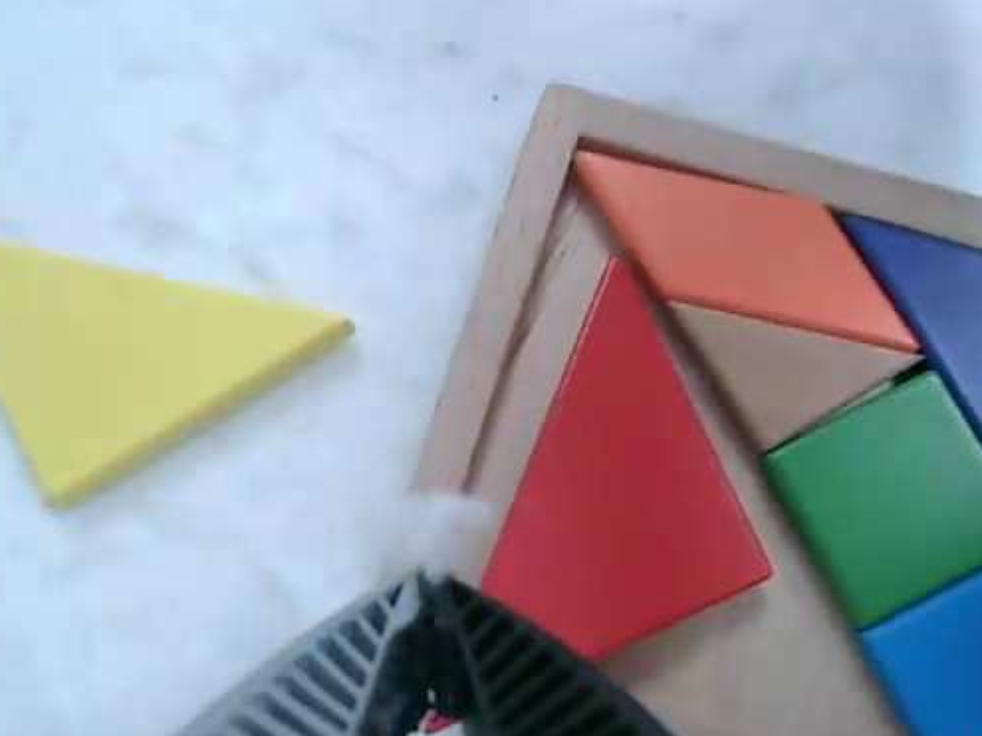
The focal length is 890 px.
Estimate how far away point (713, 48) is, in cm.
18.3
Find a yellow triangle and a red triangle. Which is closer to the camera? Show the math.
Yellow triangle: pixel (110, 360), depth ≈ 18.5 cm
Red triangle: pixel (625, 536), depth ≈ 16.2 cm
Compare the depths: 16.2 < 18.5
Closer: red triangle
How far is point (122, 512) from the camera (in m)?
0.18
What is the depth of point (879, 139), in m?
0.18
